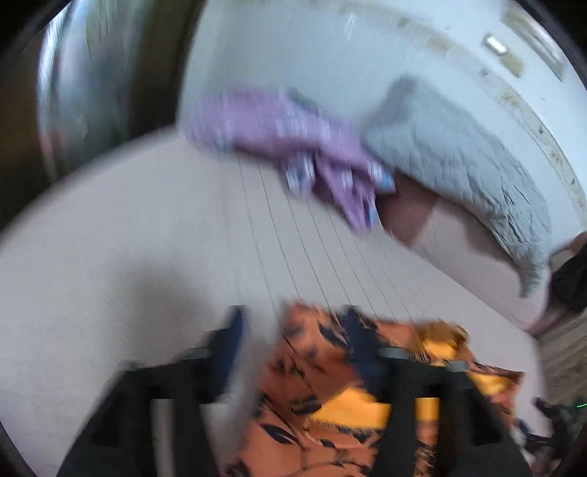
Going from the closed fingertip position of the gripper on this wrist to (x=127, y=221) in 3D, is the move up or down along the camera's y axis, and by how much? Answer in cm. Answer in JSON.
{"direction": "up", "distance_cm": 7.2}

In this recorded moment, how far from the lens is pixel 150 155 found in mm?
323

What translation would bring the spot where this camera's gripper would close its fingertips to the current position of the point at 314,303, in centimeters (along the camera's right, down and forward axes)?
(2.5, 2.4, 11.6)

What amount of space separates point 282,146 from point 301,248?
0.678ft

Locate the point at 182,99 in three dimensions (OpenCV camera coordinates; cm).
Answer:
(-45.7, -63.0, 69.0)

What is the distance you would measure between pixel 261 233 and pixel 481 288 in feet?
1.997

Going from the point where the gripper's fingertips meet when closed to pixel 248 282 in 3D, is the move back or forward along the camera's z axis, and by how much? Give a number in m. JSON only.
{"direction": "forward", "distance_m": 0.104}

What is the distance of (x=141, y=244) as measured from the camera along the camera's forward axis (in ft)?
0.697

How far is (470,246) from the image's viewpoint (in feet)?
1.398

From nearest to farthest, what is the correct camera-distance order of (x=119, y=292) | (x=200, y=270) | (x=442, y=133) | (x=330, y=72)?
(x=119, y=292)
(x=200, y=270)
(x=442, y=133)
(x=330, y=72)

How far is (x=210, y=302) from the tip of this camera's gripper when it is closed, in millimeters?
109

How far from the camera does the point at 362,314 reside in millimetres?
259

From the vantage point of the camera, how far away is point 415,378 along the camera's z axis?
58 mm

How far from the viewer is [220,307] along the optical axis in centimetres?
20.4

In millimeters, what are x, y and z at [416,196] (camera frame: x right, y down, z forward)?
(278, -122, 440)

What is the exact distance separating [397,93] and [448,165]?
0.385 m

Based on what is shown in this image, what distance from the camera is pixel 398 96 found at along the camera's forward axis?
526 mm

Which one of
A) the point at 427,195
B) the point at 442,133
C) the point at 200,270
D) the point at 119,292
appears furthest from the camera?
the point at 427,195

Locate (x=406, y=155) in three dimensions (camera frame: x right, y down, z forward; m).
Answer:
(0.214, -0.181, 0.357)

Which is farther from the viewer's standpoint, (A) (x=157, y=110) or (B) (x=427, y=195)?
(A) (x=157, y=110)

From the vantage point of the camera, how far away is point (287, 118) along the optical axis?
35.7cm

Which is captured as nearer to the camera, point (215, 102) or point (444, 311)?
point (444, 311)

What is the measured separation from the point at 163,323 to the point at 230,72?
92.7 cm

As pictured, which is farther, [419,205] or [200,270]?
[419,205]

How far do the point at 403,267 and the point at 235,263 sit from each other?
286 millimetres

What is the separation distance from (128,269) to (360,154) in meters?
0.366

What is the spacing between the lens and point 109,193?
0.780 ft
